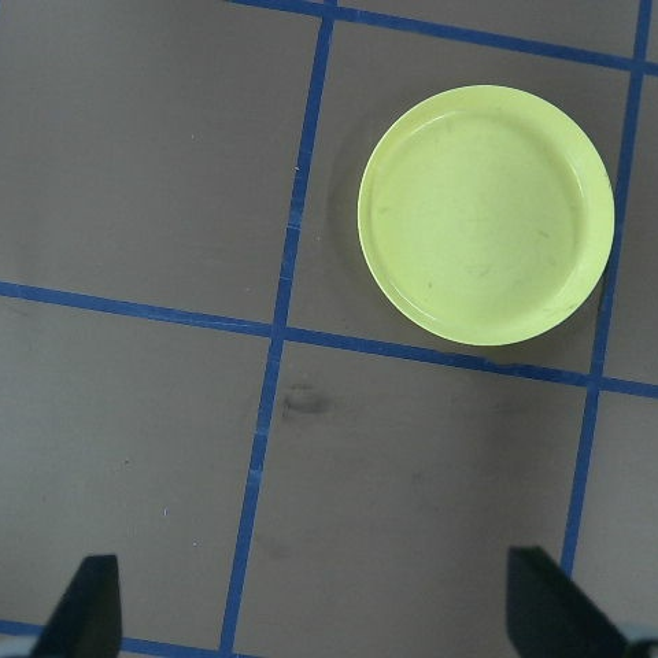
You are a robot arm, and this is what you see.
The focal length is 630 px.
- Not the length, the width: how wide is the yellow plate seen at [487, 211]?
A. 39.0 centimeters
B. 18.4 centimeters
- B. 18.4 centimeters
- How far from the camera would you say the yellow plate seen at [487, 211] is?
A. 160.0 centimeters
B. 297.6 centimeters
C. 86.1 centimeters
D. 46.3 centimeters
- D. 46.3 centimeters
